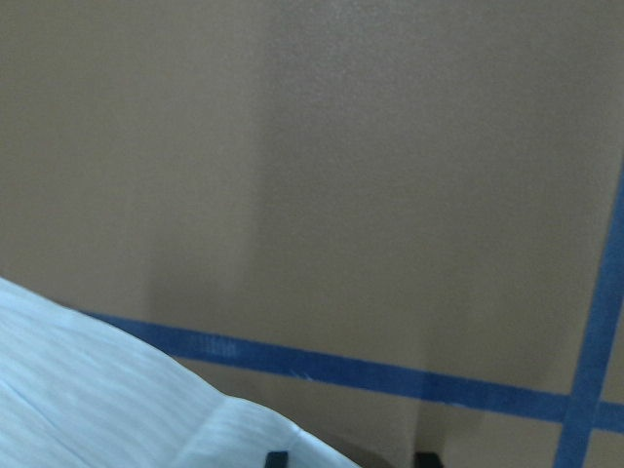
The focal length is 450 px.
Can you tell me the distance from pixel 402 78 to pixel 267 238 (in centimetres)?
6.7

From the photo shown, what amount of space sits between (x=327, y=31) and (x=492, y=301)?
0.10 meters

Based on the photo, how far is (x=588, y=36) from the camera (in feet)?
0.47

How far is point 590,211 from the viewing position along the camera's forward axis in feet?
0.48

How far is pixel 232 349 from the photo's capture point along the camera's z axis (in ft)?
0.50

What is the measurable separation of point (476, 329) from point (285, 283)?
0.07 metres

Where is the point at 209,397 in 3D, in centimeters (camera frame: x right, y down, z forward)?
(-3.5, 5.5, 15.0)

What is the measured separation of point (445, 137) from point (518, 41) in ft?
0.12

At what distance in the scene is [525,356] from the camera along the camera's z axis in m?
0.15

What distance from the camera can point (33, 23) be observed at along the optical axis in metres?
0.14

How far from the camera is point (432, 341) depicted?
0.493 ft

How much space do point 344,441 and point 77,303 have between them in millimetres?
101

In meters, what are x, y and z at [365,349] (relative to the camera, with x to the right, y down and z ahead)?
(0.017, 0.039, 0.151)

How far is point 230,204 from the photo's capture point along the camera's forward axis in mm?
148

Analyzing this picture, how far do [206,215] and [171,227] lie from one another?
1.2cm

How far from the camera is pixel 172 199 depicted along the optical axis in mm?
148

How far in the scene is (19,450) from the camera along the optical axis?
0.15 metres

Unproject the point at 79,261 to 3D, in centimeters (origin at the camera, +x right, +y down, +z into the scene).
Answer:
(-7.8, 1.0, 15.0)
